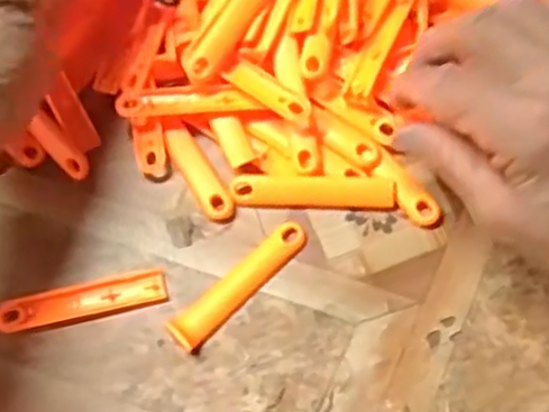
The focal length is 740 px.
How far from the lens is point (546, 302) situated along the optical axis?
0.332 m

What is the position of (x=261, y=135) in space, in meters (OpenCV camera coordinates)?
(-0.007, -0.034, 0.360)

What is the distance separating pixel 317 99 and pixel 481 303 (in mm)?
122

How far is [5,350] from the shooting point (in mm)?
331

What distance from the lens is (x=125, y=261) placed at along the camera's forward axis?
345 mm

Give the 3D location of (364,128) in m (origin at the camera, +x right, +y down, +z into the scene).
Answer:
(0.043, -0.037, 0.354)

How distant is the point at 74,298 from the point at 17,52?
0.371 ft

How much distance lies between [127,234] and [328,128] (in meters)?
0.108

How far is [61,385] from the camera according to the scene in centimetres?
32.5

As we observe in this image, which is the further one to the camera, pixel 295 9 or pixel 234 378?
pixel 295 9

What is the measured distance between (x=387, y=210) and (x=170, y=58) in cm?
12.8

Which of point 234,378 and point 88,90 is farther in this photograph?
point 88,90

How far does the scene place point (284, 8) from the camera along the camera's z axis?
0.357 meters

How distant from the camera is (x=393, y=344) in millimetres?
325

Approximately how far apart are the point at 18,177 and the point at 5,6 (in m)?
0.102

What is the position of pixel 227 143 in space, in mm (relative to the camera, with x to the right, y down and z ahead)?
(-23, -30, 356)

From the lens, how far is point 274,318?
0.332 metres

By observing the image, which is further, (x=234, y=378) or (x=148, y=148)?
(x=148, y=148)

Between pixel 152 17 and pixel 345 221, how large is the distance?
139 millimetres

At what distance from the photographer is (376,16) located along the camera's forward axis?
0.359 m

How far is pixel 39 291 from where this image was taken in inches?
13.43
